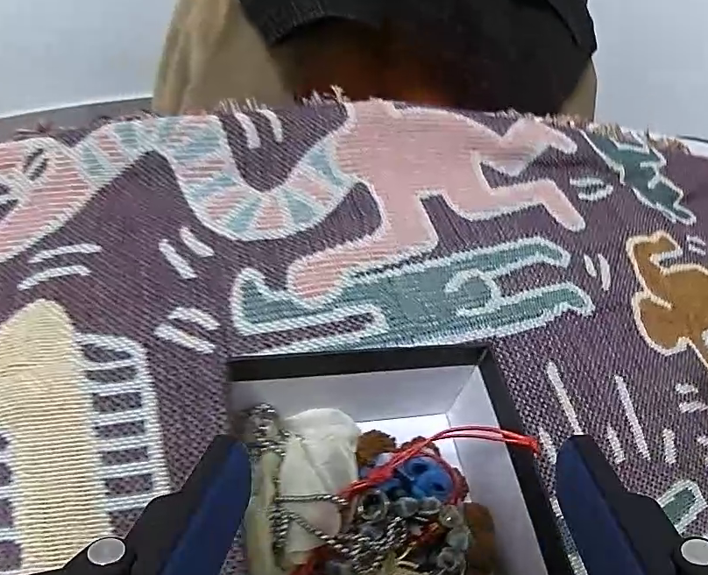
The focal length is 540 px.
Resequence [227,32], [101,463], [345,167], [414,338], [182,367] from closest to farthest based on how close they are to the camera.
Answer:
[101,463]
[182,367]
[414,338]
[345,167]
[227,32]

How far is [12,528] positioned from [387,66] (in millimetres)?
569

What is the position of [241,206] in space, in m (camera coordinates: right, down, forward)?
(-0.070, -0.050, 0.326)

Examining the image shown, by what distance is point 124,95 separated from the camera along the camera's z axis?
5.019 feet

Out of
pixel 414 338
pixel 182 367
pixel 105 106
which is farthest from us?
pixel 105 106

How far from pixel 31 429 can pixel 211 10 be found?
426mm

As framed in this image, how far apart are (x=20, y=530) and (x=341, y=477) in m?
0.14

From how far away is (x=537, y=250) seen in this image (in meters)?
0.35

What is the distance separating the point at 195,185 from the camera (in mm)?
330

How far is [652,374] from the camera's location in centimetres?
29.4

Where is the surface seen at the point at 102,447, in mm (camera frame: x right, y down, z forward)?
(-112, 69, 212)

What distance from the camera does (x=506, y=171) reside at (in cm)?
40.4

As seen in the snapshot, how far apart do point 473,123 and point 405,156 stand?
0.225 ft

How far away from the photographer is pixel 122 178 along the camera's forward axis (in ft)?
1.04

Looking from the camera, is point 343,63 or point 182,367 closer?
point 182,367

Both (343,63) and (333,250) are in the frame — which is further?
(343,63)

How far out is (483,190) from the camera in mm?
385

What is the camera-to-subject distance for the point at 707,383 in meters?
0.30

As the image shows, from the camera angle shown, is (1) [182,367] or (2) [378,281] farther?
(2) [378,281]

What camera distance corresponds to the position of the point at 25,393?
0.22 meters

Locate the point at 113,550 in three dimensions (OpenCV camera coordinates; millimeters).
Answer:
(-41, 43, 76)

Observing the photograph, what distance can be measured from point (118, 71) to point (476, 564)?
5.515 feet

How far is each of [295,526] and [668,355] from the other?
0.862ft
